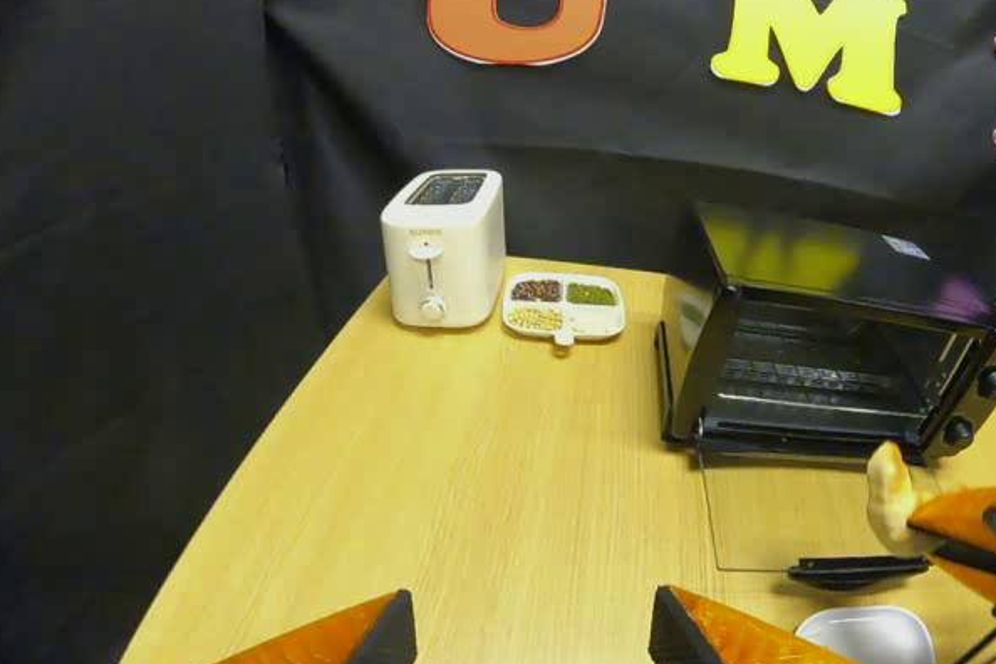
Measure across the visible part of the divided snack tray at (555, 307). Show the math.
Actual size ≈ 14.5 cm
Edges: (504, 306), (624, 311)
Size in the image = √((624 − 504)² + (311 − 306)²) = 120 px
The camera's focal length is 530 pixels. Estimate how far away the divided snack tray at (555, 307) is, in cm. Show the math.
Distance from the camera = focal length × actual size ÷ size in the image = 530 × 14.5 ÷ 120 = 64.0 cm
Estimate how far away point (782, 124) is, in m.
0.71
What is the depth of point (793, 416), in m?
0.44
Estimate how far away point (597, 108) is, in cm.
71.7
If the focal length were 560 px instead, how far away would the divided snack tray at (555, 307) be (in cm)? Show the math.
Distance from the camera = focal length × actual size ÷ size in the image = 560 × 14.5 ÷ 120 = 67.7 cm
